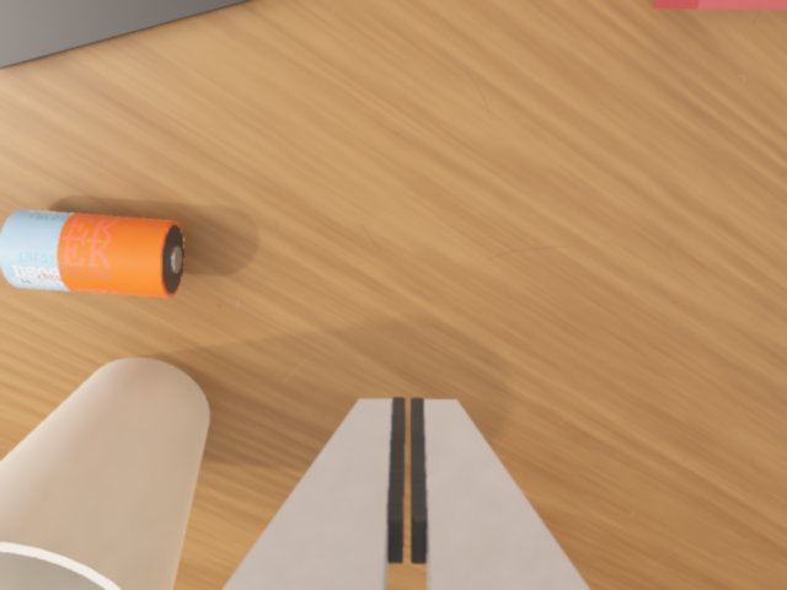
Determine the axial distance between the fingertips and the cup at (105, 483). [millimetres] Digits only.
42

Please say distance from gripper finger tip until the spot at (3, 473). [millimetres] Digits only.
131

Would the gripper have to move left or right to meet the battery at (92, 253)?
left

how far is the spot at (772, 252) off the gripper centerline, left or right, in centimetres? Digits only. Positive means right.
13.4

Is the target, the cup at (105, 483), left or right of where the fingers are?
left

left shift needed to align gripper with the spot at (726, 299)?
no

